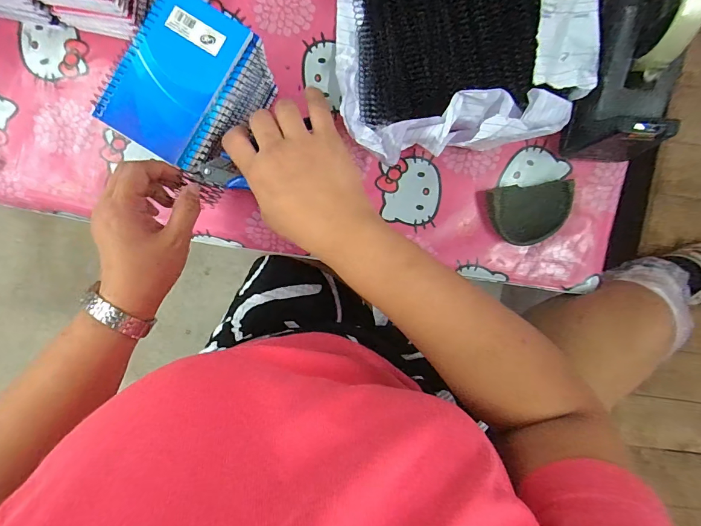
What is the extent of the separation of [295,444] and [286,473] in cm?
1.5

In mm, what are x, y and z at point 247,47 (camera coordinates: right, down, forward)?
(-88, -184, 325)

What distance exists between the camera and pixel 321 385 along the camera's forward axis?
0.822 ft

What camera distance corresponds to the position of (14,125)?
0.436 m

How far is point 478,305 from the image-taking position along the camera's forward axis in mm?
294

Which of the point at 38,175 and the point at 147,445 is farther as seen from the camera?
the point at 38,175

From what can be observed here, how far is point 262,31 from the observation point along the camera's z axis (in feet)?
1.413

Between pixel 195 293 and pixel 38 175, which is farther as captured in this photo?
pixel 195 293

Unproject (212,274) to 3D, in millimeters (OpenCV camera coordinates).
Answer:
(-426, 34, 1174)

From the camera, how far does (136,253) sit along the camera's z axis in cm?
30.1

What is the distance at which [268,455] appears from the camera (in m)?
0.194

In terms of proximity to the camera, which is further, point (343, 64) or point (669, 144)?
point (669, 144)

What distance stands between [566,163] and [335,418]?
0.397 metres

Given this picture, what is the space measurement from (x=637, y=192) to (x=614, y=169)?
0.424m

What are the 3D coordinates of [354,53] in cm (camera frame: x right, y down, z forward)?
(0.4, -22.9, 41.8)

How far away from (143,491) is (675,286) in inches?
31.16

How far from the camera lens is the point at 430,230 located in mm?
449

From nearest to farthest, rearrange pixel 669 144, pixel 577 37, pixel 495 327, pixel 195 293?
1. pixel 495 327
2. pixel 577 37
3. pixel 669 144
4. pixel 195 293

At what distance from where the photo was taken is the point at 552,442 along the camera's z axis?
278 mm

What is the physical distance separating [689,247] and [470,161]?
0.603 m

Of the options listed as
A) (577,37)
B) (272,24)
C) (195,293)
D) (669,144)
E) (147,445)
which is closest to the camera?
(147,445)

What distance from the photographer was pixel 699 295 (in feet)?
2.331

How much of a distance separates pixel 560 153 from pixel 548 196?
0.054 metres
